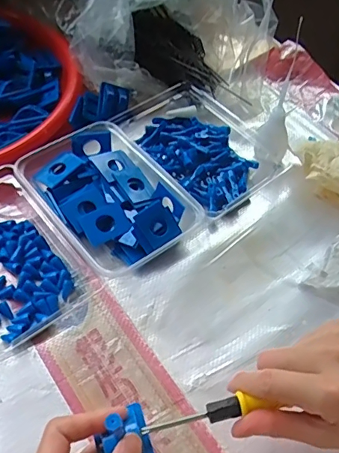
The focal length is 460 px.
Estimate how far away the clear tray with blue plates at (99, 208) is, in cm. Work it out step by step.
Edges: (52, 142), (159, 256)
Physical span ≈ 15.0 cm
Span in the image = √((159 - 52)² + (256 - 142)²) = 156 px
Distance from the camera = focal length · physical span / span in the image = 460 · 15.0 / 156 = 44.2 cm
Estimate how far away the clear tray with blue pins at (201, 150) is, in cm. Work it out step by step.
Edges: (146, 99), (248, 199)
Physical span ≈ 15.7 cm
Span in the image = √((248 - 146)² + (199 - 99)²) = 143 px
Distance from the camera = focal length · physical span / span in the image = 460 · 15.7 / 143 = 50.5 cm
